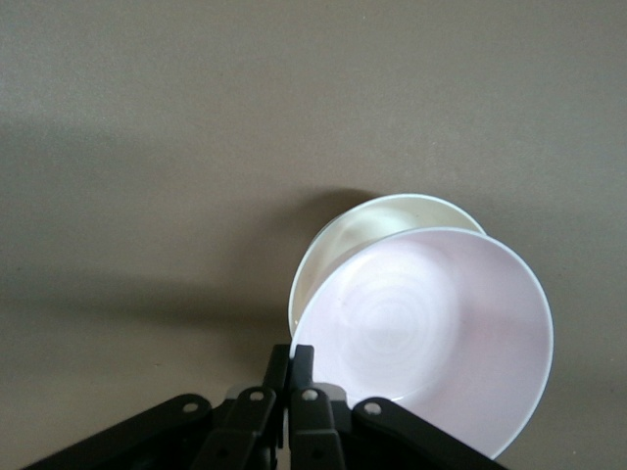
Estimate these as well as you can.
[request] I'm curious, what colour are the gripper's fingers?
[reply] Black
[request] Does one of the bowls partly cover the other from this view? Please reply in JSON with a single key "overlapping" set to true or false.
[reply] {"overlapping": true}
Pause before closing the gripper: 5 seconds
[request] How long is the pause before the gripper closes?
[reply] 5 seconds
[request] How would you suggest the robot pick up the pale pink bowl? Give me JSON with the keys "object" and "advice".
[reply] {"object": "pale pink bowl", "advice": "Pinch the rim gently between the two fingers, lift slowly and keep it level so it doesn't knock the other bowl."}
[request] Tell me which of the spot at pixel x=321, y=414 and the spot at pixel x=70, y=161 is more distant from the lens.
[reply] the spot at pixel x=70, y=161
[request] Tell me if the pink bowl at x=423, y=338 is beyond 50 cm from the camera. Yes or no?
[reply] no
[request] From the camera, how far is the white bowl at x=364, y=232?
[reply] around 22.3 cm
